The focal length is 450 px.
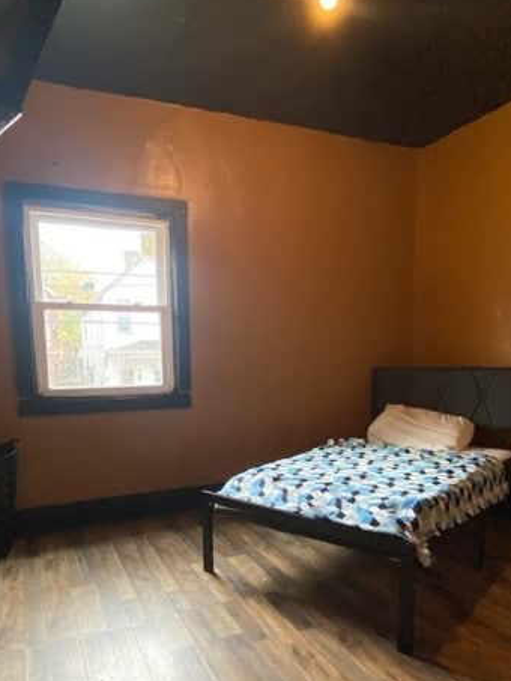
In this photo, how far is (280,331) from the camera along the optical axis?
3.59 metres

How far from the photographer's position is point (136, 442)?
9.86 ft

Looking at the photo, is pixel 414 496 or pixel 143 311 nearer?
pixel 414 496

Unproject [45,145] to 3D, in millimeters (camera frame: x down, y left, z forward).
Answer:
(-1189, 1331, 2911)

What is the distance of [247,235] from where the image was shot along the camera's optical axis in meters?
3.52

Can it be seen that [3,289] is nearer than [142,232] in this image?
Yes

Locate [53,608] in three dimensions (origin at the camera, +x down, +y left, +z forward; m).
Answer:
(1.22, 0.92, 1.79)

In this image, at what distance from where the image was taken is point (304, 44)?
276cm

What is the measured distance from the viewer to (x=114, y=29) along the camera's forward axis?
2519mm

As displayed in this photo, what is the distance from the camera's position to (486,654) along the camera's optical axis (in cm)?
161

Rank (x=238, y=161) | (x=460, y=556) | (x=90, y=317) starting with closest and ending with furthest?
(x=460, y=556) < (x=90, y=317) < (x=238, y=161)

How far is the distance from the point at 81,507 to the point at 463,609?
89.3 inches

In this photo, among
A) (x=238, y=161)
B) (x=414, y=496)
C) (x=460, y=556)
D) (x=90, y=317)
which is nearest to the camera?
(x=414, y=496)

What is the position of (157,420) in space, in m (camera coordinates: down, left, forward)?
(0.59, 0.71, 3.09)

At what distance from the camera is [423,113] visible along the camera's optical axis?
3.64m

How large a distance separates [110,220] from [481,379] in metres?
2.80

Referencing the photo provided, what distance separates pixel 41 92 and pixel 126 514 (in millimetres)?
2762

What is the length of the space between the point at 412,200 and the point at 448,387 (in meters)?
1.68

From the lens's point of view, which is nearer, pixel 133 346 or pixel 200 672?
pixel 200 672

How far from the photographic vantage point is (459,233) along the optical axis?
12.6 ft

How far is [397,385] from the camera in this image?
12.4 ft

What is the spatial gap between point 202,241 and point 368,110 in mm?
1467

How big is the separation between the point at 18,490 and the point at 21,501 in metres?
0.07
